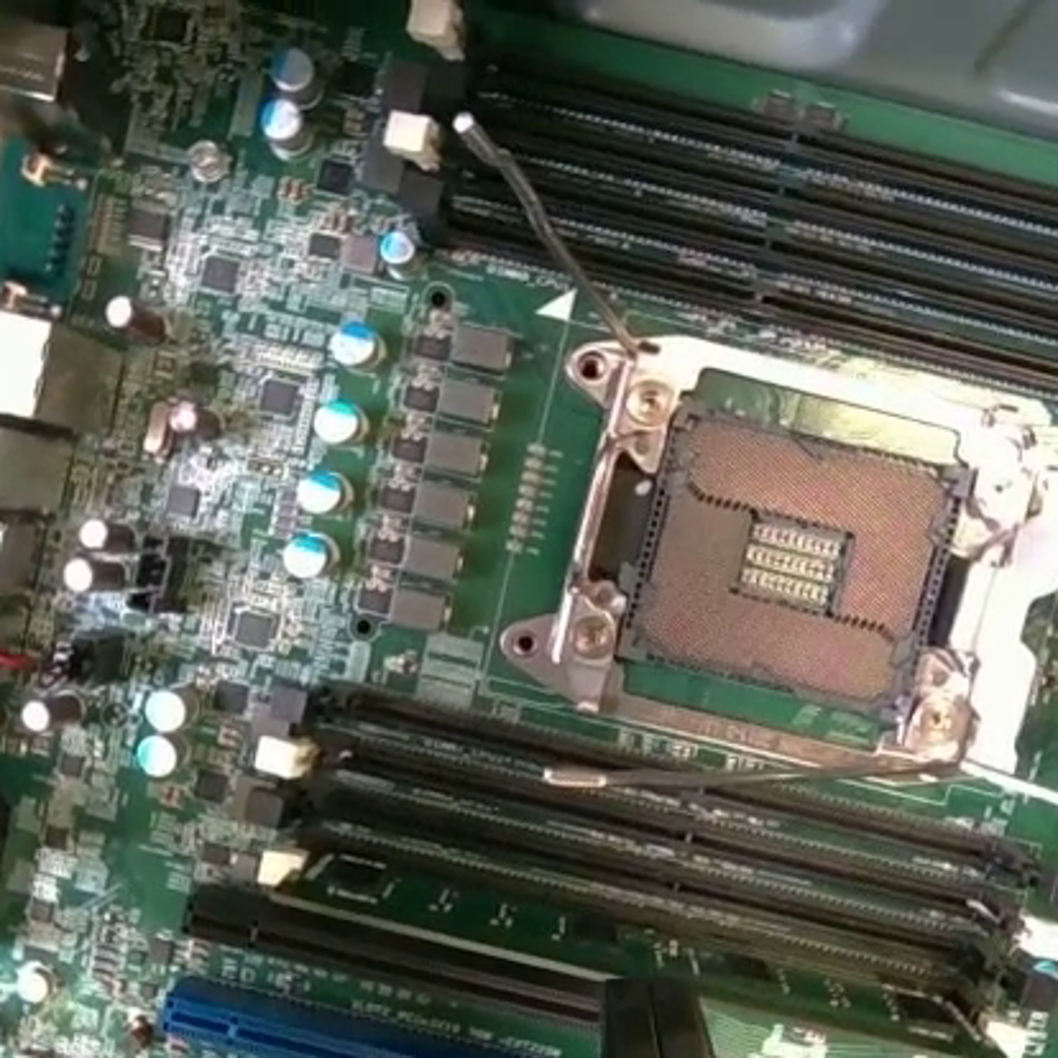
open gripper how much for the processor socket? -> I'd estimate 3.4 in.
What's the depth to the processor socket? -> The depth is 7.9 in.
